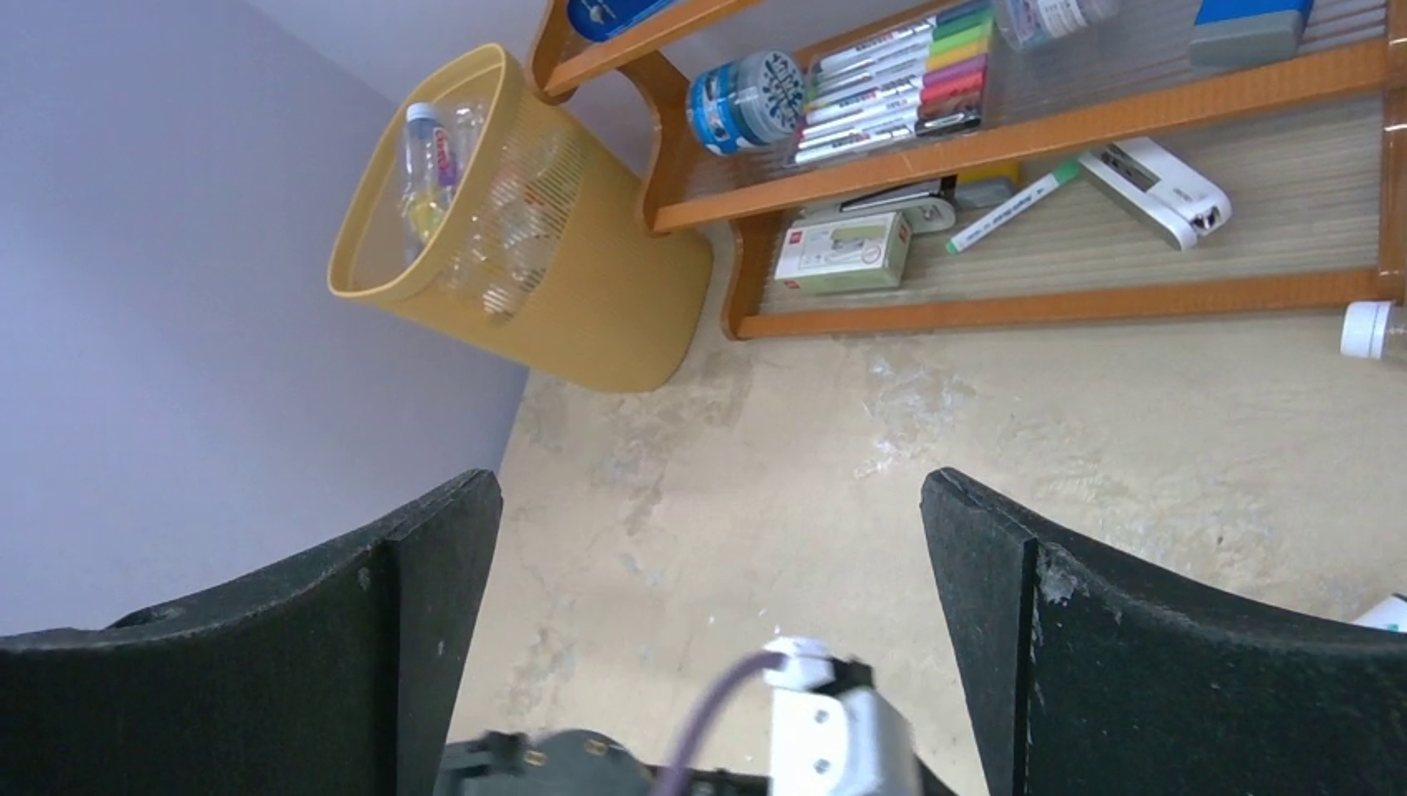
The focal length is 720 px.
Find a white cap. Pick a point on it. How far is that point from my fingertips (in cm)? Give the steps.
Where the fingertips would meet: at (709, 483), depth ≈ 15.0 cm
White cap: at (1364, 322), depth ≈ 37.2 cm
Forward = object depth - fingertip depth = 37.2 - 15.0 = 22.2 cm
Right of the fingertips ≈ 34.3 cm
Down from the fingertips ≈ -6.1 cm
Distance = √(forward² + right² + down²) = √(22.2² + 34.3² + (-6.1)²) = 41.3 cm
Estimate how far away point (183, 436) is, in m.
0.709
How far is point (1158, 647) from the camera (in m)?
0.071
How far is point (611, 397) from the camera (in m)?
0.836
